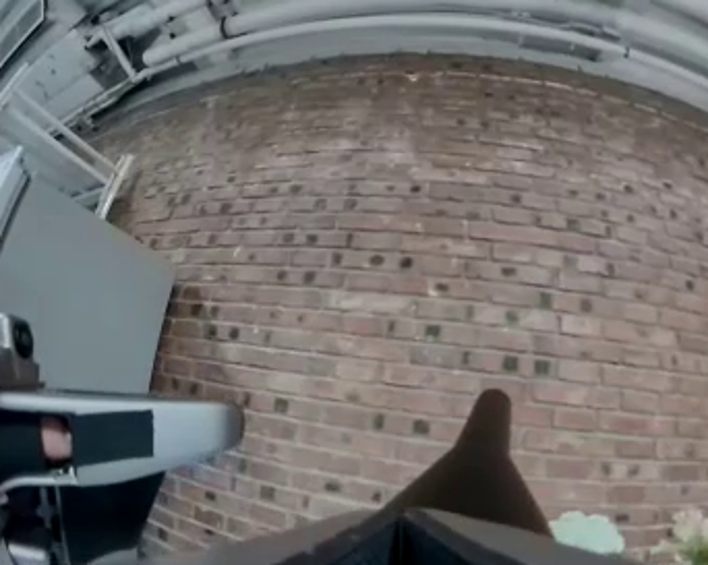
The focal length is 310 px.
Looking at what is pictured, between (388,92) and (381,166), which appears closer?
(381,166)

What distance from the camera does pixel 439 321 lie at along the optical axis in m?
0.736

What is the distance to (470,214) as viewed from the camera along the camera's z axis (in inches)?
32.65

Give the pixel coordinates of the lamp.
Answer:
[481,454]

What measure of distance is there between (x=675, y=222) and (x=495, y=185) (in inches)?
23.36

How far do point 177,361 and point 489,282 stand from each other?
0.915 meters

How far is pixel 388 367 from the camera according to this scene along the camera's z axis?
2.377ft

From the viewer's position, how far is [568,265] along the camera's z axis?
0.710 metres

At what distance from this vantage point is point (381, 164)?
0.962 meters

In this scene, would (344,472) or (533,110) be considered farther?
(533,110)

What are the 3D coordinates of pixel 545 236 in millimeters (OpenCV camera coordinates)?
(506, -141, 755)

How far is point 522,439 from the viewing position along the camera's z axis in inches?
22.88

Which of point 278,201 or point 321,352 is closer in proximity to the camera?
point 321,352

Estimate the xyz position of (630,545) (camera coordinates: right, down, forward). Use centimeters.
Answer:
(65.5, 60.8, 39.8)

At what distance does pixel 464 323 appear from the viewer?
0.718 m

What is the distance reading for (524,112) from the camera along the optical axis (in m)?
0.943

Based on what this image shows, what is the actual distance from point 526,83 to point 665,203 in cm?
65.3

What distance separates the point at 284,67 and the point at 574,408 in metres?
1.678
